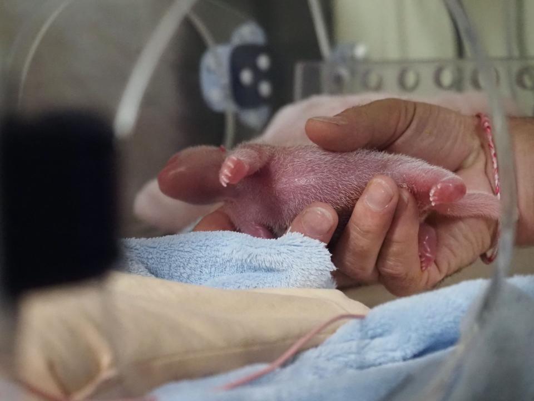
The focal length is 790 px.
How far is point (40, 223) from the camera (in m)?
0.277
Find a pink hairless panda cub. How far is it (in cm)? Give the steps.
Position in the image: (308, 181)
Endpoints: (158, 179), (497, 201)
Size in the image = sqrt((497 - 158)^2 + (201 - 179)^2) = 340 px
True size ≈ 17.0 cm
Distance from the camera = focal length * true size / size in the image = 790 * 17.0 / 340 = 39.5 cm
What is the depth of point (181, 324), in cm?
27.5
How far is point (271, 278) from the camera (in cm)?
36.1
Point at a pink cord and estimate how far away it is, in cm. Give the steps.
Position in the image: (497, 190)
Endpoints: (484, 114), (492, 261)
Size in the image = sqrt((492 - 484)^2 + (261 - 114)^2) = 147 px
True size ≈ 6.2 cm
Distance from the camera = focal length * true size / size in the image = 790 * 6.2 / 147 = 33.3 cm
